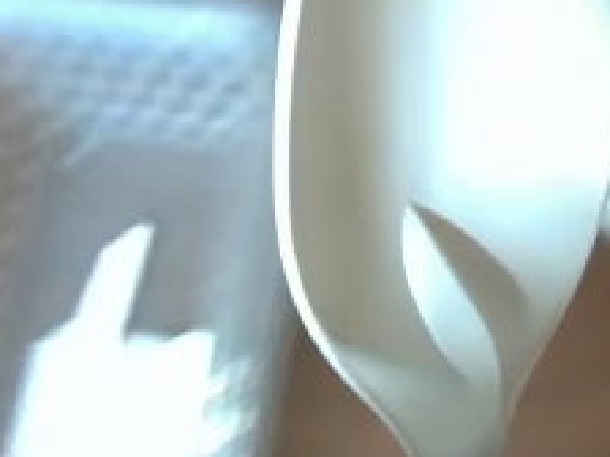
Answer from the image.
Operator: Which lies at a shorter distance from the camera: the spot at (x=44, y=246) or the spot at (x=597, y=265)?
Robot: spot at (x=597, y=265)
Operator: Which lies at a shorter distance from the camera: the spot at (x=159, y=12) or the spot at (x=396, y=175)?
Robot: spot at (x=396, y=175)
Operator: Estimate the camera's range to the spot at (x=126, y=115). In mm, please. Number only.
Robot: 348
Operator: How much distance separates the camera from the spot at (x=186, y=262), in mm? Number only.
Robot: 328
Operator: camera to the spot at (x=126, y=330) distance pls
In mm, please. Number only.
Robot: 327
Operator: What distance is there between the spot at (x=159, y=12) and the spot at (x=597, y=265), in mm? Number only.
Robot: 194
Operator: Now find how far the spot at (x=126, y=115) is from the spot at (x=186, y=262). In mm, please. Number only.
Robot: 63
